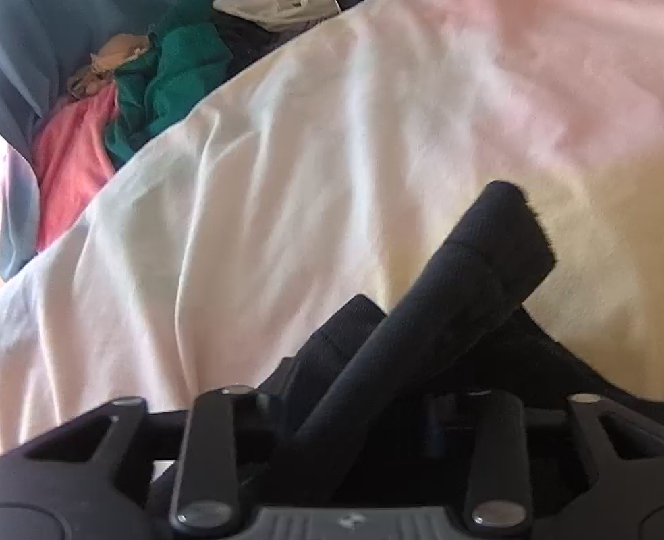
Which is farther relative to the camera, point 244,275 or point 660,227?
point 244,275

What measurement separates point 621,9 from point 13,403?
0.509m

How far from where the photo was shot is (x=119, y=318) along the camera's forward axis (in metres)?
0.290

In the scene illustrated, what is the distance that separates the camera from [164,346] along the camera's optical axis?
10.25 inches

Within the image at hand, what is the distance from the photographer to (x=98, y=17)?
1126 millimetres

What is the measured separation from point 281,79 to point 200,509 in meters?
0.393

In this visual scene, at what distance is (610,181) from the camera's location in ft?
0.675

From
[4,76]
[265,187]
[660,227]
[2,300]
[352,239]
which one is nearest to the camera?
[660,227]

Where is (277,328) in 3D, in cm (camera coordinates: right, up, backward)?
(-2.7, -2.9, -24.9)

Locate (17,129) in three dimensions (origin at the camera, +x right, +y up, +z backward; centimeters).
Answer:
(-73.5, 31.6, -97.3)

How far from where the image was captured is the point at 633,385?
15.6 centimetres

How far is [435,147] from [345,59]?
157 mm

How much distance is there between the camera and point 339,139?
0.322 metres

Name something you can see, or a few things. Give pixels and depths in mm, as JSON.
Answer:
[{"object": "bed", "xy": [413, 136], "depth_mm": 291}]

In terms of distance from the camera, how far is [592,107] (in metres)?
0.238

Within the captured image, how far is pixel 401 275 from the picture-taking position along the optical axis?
236 millimetres

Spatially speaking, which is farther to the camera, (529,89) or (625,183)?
(529,89)

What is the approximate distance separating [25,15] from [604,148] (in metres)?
1.334
